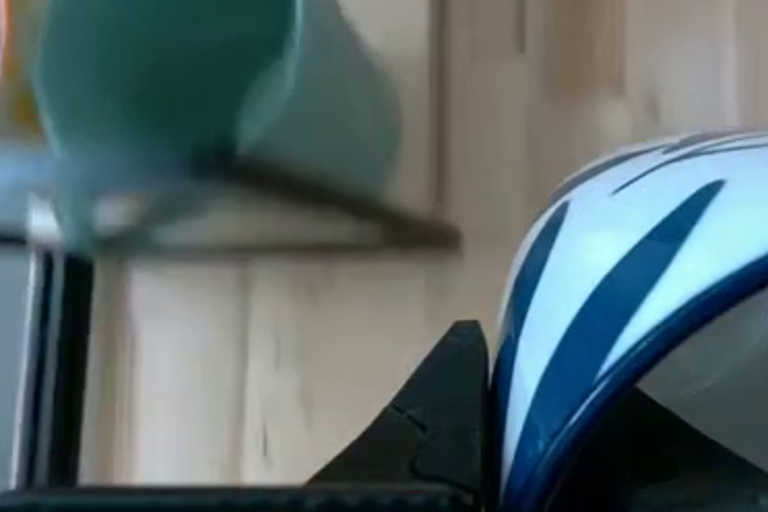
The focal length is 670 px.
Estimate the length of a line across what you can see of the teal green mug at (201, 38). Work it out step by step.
Actual size ≈ 9.2 cm
Opposite edges: (41, 31), (361, 45)
Size in the image = √((361 − 41)² + (45 − 31)²) = 320 px
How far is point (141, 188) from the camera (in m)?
0.179
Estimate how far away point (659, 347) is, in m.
0.066
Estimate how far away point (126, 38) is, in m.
0.213
